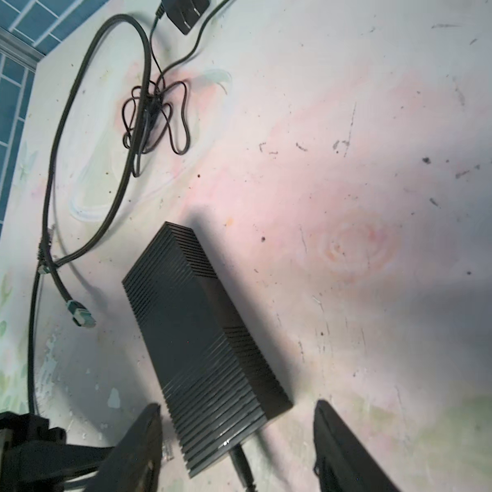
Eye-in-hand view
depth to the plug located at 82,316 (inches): 11
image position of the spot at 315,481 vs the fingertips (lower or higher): lower
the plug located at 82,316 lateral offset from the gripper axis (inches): left 6
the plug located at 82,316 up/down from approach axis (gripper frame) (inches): down 3
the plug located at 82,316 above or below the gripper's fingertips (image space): above
